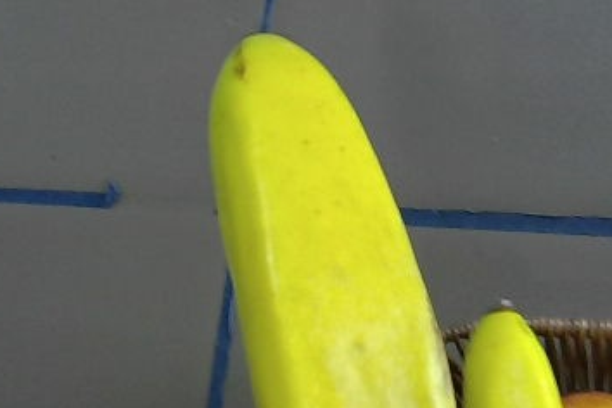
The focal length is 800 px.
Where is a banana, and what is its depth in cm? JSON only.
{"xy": [344, 348], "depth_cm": 13.5}
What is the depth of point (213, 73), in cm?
49.7
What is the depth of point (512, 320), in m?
0.34
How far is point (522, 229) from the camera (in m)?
0.42
